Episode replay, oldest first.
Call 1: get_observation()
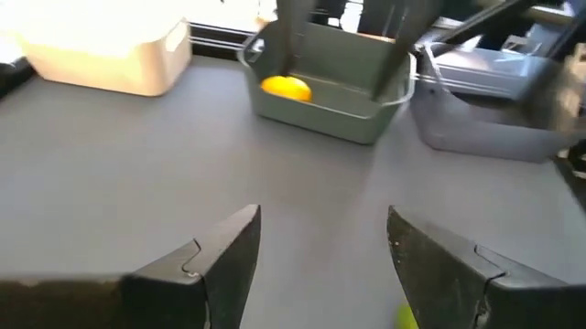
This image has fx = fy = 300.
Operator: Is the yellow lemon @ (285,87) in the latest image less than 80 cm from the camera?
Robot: yes
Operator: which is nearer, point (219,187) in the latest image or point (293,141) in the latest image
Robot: point (219,187) in the latest image
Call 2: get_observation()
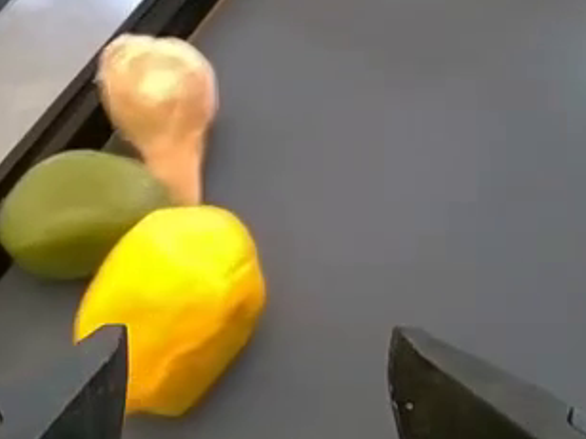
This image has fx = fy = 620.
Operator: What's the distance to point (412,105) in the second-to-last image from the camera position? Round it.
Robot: 43 cm
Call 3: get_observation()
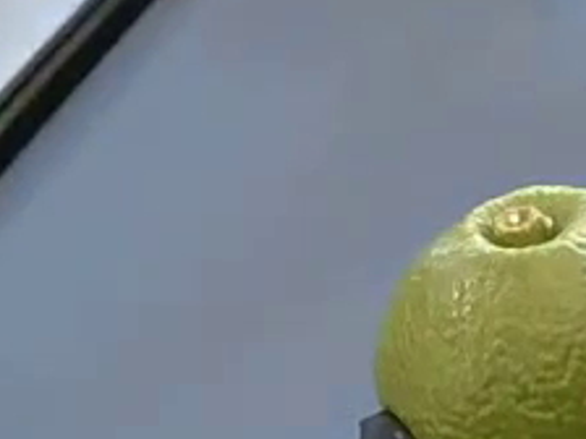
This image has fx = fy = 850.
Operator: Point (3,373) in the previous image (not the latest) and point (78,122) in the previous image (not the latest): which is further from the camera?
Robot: point (78,122) in the previous image (not the latest)
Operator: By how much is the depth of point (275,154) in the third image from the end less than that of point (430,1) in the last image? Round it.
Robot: 14 cm
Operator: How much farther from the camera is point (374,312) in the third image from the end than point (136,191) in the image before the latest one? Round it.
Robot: 4 cm
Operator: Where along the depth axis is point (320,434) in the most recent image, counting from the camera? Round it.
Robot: 36 cm
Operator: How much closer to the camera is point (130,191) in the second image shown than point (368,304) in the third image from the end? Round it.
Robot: 5 cm
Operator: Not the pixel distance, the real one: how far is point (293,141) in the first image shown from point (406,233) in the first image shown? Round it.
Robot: 28 cm
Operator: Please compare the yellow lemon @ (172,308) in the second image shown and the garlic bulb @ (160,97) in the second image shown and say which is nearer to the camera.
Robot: the yellow lemon
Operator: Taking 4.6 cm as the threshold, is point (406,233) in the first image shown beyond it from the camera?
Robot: yes
